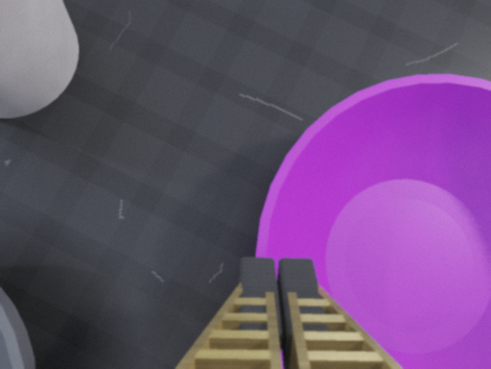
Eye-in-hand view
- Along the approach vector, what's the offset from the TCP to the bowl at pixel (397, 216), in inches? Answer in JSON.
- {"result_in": 2.0}
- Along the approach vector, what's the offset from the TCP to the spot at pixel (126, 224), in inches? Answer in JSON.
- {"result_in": 1.9}
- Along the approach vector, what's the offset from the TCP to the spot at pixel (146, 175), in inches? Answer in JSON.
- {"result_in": 2.4}
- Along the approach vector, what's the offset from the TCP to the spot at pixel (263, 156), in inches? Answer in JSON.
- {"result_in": 2.7}
